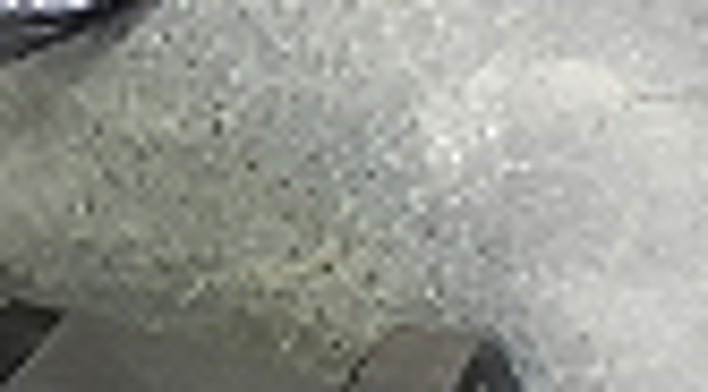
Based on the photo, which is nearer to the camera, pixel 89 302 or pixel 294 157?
pixel 294 157

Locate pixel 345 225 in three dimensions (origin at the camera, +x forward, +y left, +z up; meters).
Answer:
(0.510, 0.006, -0.020)

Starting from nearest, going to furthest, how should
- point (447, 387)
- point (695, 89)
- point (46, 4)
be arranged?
1. point (447, 387)
2. point (695, 89)
3. point (46, 4)

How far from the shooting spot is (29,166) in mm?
645

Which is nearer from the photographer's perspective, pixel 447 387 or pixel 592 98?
pixel 447 387

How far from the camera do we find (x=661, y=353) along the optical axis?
1.389ft

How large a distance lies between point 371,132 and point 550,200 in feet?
0.397

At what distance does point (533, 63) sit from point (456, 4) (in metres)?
0.060

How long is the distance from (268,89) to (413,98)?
0.107 m

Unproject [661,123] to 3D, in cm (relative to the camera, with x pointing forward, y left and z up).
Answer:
(42.7, -16.2, 3.8)

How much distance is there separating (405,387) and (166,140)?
0.303 metres

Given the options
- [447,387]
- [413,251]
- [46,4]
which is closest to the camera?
[447,387]

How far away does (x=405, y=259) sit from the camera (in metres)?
0.490

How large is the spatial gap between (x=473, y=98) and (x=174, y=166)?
231 mm

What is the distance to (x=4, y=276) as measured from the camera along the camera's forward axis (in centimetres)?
66.0

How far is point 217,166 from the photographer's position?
556 mm

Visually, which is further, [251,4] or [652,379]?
[251,4]

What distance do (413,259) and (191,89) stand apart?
0.211 meters

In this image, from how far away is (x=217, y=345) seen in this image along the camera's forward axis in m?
0.556

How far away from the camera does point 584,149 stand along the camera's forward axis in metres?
0.444

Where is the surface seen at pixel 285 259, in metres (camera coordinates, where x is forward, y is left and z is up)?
(0.530, 0.047, -0.045)

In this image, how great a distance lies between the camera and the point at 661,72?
1.403 ft

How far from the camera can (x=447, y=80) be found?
0.480 m
